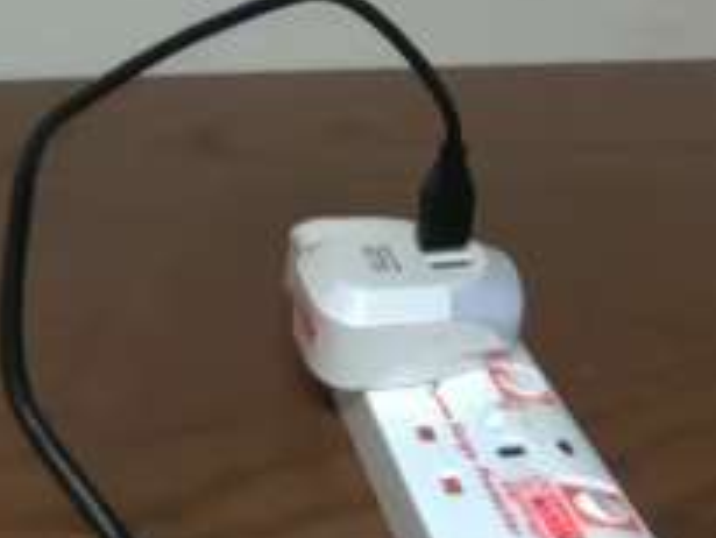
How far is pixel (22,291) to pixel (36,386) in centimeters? Approximately 5.9 centimetres.
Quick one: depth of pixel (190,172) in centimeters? Approximately 52.3 centimetres.
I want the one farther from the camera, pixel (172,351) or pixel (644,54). Pixel (644,54).
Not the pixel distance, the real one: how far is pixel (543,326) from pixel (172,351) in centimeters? Approximately 13.9 centimetres.
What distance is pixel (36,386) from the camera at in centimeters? Approximately 38.2 centimetres.
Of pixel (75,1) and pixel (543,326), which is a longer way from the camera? Pixel (75,1).
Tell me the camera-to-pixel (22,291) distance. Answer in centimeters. Approximately 42.8 centimetres.
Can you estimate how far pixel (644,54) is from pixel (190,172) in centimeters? Approximately 31.0 centimetres.
